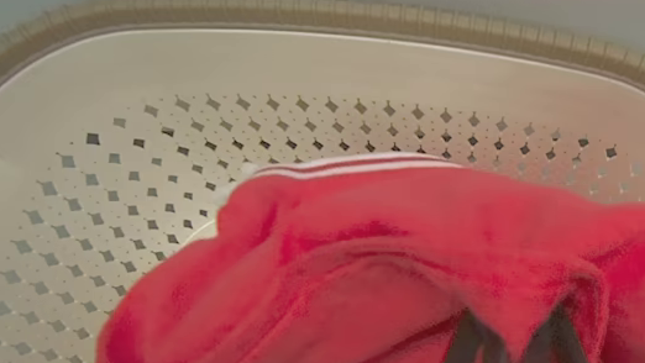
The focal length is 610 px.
**Question:** Camera-to-pixel (629, 115) range, in millimeters? Number only.
**Answer:** 157

**Question:** What is the direct line distance between pixel (461, 77) and pixel (601, 159), in millimeters? Number only.
**Answer:** 51

**Question:** What depth would a depth sensor at the camera report for pixel (325, 121), in millimeters? Number only.
**Answer:** 235

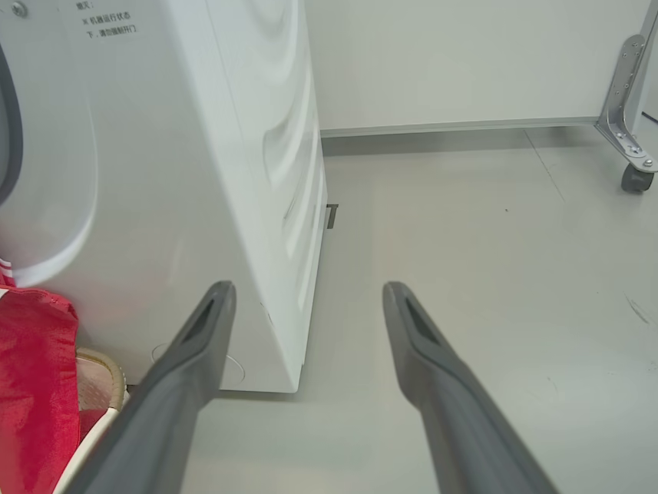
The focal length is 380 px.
**Question:** Camera-to-castor leg @ (633, 158) range, in millimeters? Number only.
**Answer:** 689

**Question:** What is the direct line distance between pixel (583, 406) and the castor leg @ (633, 158), in millimeters? Number only.
**Answer:** 489

**Question:** What depth would a depth sensor at the camera report for pixel (583, 406), in millimeters? Number only.
**Answer:** 404

